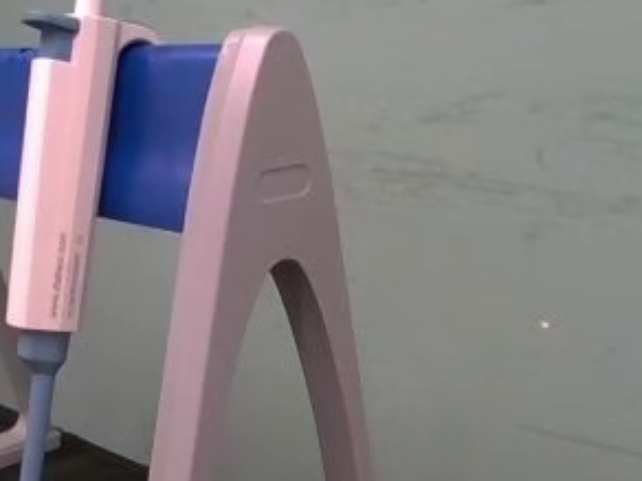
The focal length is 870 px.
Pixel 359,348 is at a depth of 0.779 m.
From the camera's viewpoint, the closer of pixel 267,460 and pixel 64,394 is pixel 267,460.
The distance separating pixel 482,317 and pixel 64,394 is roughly 0.567 m.
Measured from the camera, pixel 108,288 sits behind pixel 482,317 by 0.245 m.
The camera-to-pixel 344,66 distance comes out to 0.740 m.
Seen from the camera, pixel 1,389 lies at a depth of 1.159 m.
